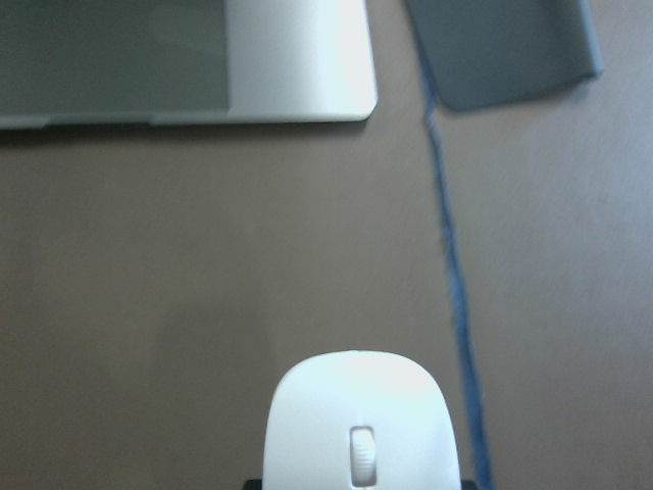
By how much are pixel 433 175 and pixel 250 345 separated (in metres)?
0.141

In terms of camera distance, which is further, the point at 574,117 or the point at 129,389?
the point at 574,117

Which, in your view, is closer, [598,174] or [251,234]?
[251,234]

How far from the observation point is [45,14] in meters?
0.263

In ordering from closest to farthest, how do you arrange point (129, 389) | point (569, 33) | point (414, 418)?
point (414, 418), point (129, 389), point (569, 33)

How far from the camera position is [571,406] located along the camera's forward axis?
9.95 inches

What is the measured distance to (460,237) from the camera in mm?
269

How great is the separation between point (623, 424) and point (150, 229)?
272 mm

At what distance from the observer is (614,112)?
308 mm

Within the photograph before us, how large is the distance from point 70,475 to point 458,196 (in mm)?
241

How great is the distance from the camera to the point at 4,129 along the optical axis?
0.248 m

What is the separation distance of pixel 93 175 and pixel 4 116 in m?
0.056

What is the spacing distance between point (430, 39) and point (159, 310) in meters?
0.230

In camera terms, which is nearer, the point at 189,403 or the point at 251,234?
the point at 189,403

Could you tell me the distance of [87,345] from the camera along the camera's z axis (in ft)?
0.741

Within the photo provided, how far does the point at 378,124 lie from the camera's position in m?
0.280

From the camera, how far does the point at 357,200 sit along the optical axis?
265 millimetres

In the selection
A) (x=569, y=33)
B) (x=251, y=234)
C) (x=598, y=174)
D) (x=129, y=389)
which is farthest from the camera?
(x=569, y=33)

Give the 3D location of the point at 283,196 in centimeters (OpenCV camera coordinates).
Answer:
(-2.4, -2.8, 25.9)

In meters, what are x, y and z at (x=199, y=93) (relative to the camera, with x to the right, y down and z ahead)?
(-0.071, -0.086, 0.265)

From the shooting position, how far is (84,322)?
0.749 feet

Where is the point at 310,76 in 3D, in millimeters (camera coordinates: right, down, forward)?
(-10, -100, 278)

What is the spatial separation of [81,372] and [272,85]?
0.181 meters
